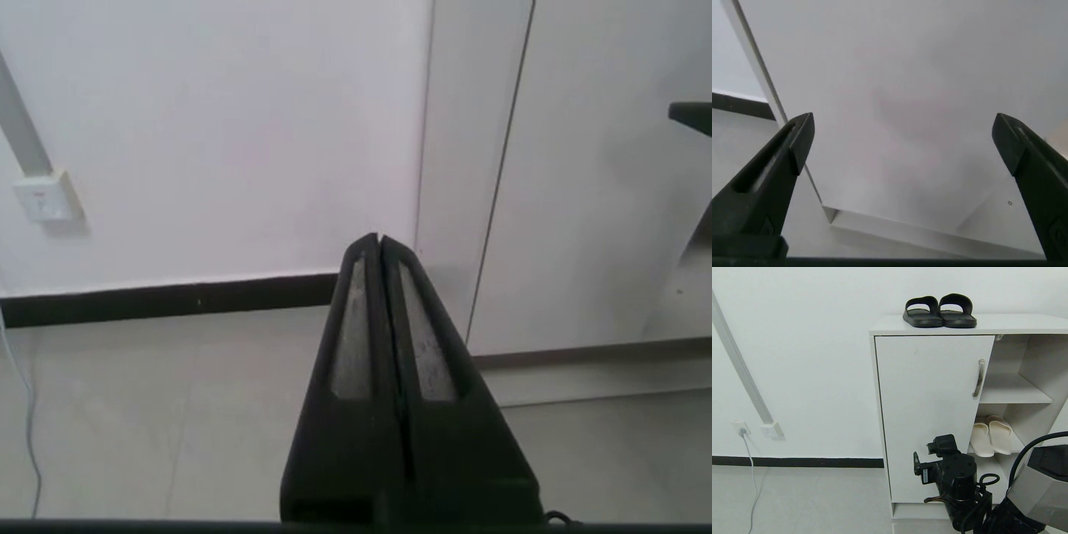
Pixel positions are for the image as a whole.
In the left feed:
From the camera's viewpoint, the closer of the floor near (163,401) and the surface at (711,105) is the surface at (711,105).
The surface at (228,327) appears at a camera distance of 68.7 centimeters.
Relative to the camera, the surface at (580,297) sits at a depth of 49.6 centimeters.
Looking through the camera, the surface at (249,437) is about 57.5 centimeters away.
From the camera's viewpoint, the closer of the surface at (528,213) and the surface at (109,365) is the surface at (528,213).
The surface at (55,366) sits 63.4 centimeters from the camera.
